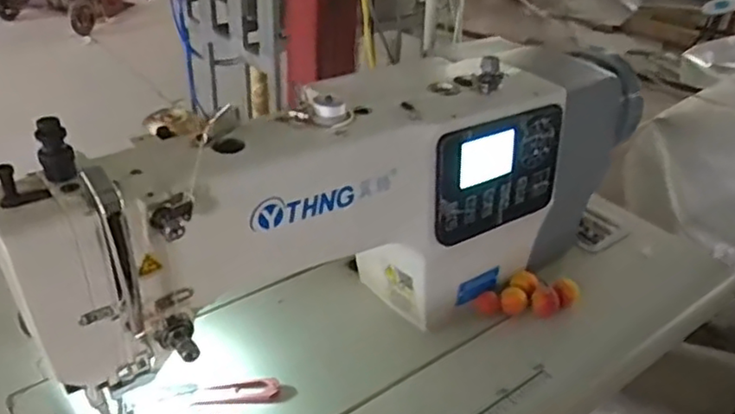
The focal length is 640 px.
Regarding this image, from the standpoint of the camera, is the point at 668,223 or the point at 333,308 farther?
the point at 668,223

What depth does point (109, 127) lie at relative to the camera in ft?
6.93

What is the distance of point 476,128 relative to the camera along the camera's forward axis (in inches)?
20.69

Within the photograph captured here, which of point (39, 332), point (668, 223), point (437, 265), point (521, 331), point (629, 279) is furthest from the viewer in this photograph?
point (668, 223)

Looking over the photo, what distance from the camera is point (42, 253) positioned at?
36.5 centimetres

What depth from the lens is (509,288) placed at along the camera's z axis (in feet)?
2.10

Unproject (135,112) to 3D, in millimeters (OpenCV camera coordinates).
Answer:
(-789, -321, 2222)

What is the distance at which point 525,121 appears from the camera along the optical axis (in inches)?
21.35

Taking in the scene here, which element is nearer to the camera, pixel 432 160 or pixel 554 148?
pixel 432 160

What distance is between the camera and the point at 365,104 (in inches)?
20.47

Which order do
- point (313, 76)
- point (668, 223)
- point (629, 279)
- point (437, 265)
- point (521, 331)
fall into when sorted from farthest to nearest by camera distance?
point (668, 223) > point (313, 76) > point (629, 279) > point (521, 331) > point (437, 265)

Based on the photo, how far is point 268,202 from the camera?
0.44 meters

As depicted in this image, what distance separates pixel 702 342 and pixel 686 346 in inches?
1.78

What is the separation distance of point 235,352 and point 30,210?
0.28 m

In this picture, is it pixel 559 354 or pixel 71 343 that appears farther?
pixel 559 354

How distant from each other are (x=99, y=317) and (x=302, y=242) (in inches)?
6.52

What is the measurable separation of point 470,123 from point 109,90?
1979 mm

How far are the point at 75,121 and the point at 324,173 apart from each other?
1904 millimetres

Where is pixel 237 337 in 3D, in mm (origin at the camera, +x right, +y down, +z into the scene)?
(-123, 124, 613)

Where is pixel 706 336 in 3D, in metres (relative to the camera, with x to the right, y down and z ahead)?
(0.618, 0.236, 1.148)

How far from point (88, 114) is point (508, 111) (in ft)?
6.29

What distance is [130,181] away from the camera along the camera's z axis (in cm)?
40.3

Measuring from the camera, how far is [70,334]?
1.307 ft
